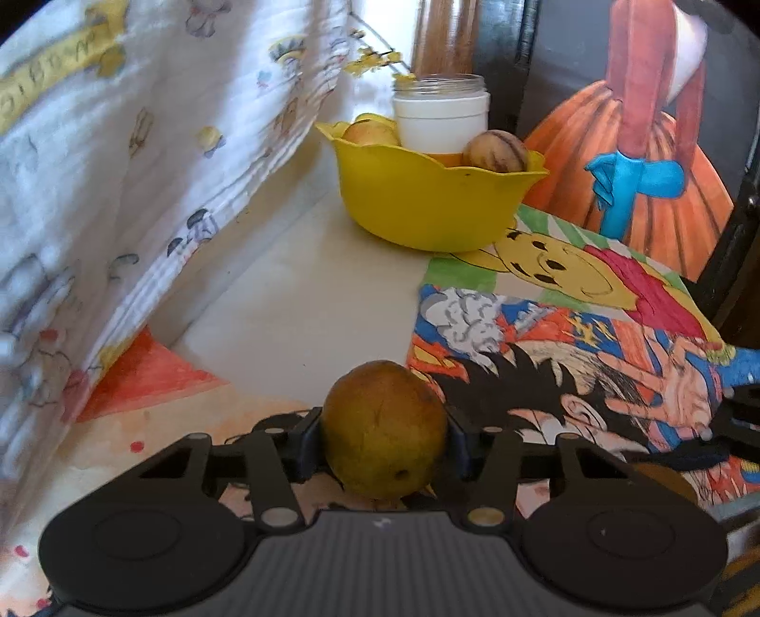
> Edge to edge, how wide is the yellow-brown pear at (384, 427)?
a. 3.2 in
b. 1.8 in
b
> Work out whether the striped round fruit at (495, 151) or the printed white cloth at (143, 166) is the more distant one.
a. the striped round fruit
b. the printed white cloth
a
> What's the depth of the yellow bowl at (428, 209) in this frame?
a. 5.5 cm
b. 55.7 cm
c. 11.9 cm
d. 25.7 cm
d
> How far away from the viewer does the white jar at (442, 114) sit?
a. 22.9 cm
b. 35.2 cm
a
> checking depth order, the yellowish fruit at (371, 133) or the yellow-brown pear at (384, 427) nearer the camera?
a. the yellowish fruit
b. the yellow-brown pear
b
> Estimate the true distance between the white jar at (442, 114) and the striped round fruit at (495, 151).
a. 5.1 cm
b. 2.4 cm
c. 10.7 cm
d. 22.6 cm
a
